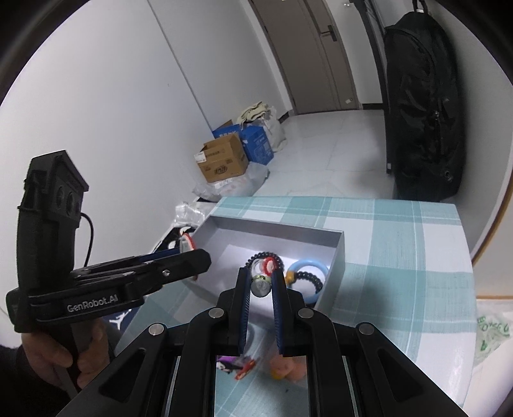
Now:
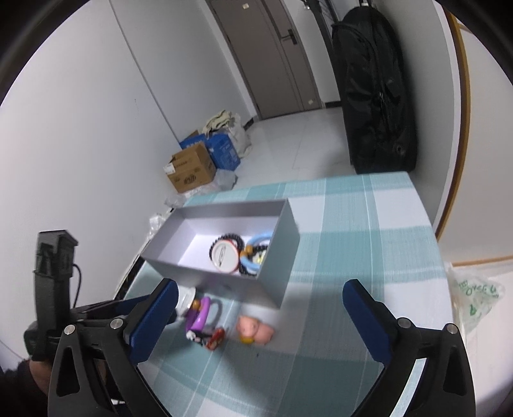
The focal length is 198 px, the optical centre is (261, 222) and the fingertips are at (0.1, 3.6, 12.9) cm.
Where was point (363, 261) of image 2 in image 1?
[406, 304]
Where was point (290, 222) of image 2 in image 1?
[342, 256]
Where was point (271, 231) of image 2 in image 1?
[321, 262]
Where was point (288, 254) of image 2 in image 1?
[335, 289]
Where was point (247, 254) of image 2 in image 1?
[288, 281]
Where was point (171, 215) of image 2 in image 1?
[205, 220]
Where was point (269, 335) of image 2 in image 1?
[303, 374]
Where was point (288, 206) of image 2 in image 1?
[342, 239]
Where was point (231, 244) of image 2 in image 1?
[270, 265]
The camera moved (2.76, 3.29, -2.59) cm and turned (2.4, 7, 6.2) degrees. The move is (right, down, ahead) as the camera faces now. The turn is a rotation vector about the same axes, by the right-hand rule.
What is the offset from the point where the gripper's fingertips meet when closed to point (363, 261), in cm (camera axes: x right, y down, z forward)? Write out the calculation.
In image 1: (406, 304)
Lens distortion: too large to triangulate
Depth by eye ~ 18.5 cm
Right of the camera ~ 10.7 cm
Down from the camera ~ 4.0 cm
From the fingertips = (right, down, depth) - fingertips = (10.7, 4.0, 18.5) - (0.1, 3.6, 12.9) = (10.6, 0.4, 5.6) cm
Between the fingers? no
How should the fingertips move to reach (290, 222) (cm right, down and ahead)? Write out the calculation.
In image 1: (342, 256)
Lens distortion: small
With the camera's turn undone = (342, 256) rotated by (-2.4, -7, -6.2) degrees = (319, 256)
Disparity in y = 256 - 222 = 34 px
Pixels from centre = 256 - 222 = 34 px
Depth = (focal length * move down - pixels from centre * move ahead) / disparity = (198 * 3.29 - 34 * (-2.59)) / 34 = (651.42 - (-88.06)) / 34 = 739.48 / 34 = 21.7 cm
Right of the camera = (x - centre x) * depth / focal length = (290 - 261) * 21.7 / 198 = 3.2 cm
Down from the camera = (y - centre y) * depth / focal length = (222 - 222) * 21.7 / 198 = 0.0 cm
From the fingertips = (right, down, depth) - fingertips = (3.2, 0.0, 21.7) - (0.1, 3.6, 12.9) = (3.1, -3.6, 8.8) cm
Between the fingers? no
